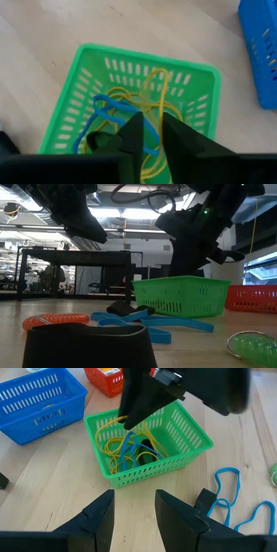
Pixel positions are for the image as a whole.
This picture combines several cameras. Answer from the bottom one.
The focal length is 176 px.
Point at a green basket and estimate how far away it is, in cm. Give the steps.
Location: (160, 465)
Edges: (94, 454), (196, 422)
Span in the image = √((196 − 94)² + (454 − 422)²) = 107 px
Real span ≈ 14.7 cm
Depth = focal length × real span / span in the image = 176 × 14.7 / 107 = 24.2 cm
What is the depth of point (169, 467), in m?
0.250
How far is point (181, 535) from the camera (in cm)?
7.0
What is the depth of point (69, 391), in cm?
34.9
